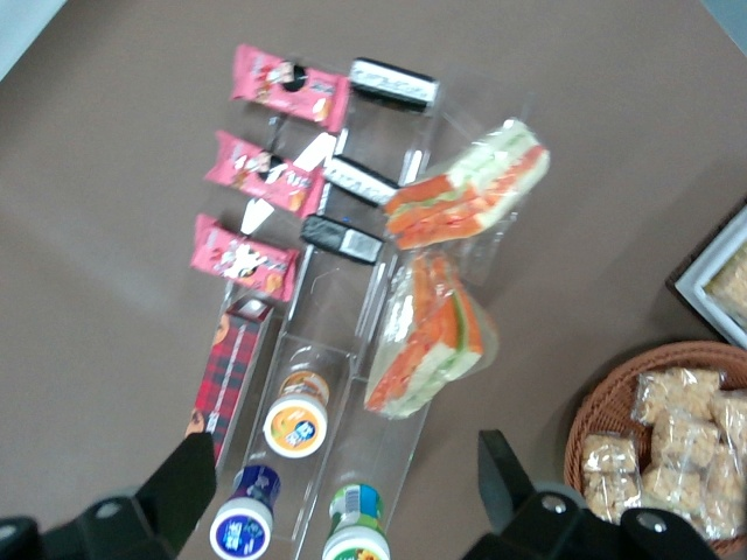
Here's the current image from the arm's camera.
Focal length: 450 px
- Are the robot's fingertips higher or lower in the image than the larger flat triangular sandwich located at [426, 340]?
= Lower
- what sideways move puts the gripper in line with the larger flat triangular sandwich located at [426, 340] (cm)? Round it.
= right 4
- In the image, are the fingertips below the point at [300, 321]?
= Yes
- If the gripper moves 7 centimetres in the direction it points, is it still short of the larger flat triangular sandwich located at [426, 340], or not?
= Yes
